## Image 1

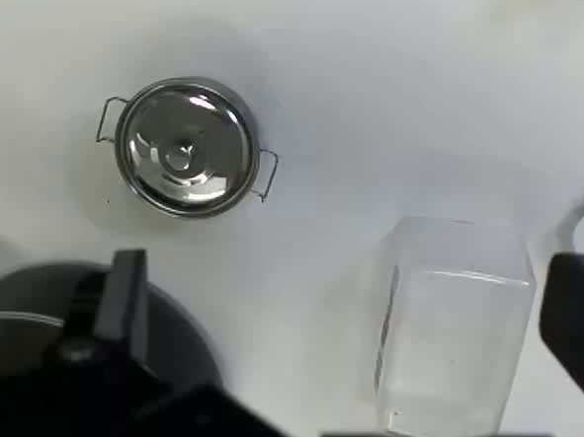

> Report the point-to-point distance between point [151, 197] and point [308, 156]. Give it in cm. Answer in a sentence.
The distance is about 11.7 centimeters.
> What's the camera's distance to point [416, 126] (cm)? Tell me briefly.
Roughly 50.9 centimeters.
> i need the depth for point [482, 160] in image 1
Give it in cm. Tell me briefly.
51.3 centimeters from the camera.
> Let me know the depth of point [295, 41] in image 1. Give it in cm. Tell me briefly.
Close to 49.5 centimeters.
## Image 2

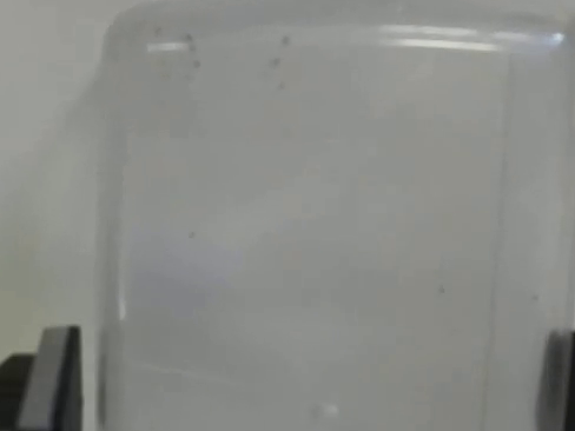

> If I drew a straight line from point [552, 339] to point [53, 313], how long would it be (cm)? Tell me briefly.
Roughly 11.9 centimeters in a straight line.
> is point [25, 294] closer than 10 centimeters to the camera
no
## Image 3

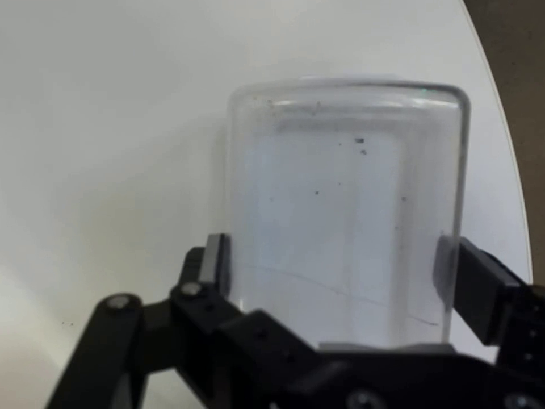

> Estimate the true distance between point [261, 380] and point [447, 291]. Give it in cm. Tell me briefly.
Best guess: 9.8 centimeters.
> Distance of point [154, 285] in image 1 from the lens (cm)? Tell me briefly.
58.0 centimeters, roughly.
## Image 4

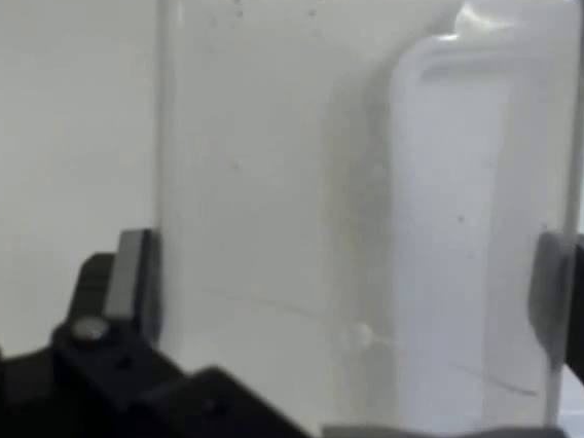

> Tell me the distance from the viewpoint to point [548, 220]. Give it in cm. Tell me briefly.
About 20.1 centimeters.
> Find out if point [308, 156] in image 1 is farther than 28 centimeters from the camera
yes
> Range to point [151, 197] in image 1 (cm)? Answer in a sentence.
It's 51.0 centimeters away.
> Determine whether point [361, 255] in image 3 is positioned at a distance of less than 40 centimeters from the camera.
yes
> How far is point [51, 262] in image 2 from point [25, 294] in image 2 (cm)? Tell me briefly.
Approximately 1.1 centimeters.
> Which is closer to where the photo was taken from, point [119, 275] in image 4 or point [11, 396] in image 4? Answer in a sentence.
I'd say point [11, 396] in image 4.
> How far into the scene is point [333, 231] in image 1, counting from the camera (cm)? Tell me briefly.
About 54.7 centimeters from the camera.
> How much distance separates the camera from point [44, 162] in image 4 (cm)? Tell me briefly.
Maybe 29.7 centimeters.
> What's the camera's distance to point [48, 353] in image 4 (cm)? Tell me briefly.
About 11.8 centimeters from the camera.
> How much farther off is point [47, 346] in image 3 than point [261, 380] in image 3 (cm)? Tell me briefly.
Around 18.9 centimeters deeper.
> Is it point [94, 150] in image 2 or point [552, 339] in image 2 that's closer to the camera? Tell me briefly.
Point [552, 339] in image 2, by the look of it.
